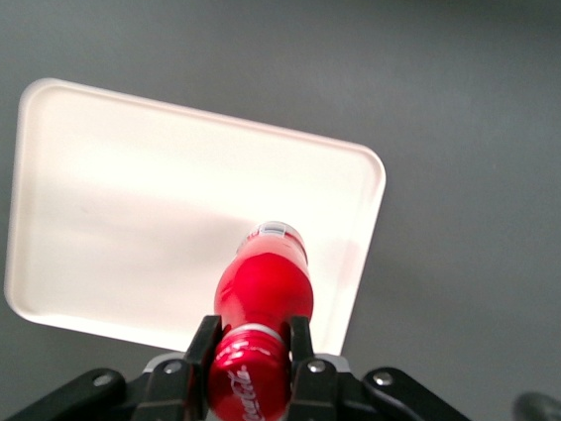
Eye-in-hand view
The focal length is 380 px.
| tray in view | yes |
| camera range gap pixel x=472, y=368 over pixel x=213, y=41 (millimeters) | 79 |
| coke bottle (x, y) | x=260, y=314 |
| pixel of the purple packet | no purple packet visible |
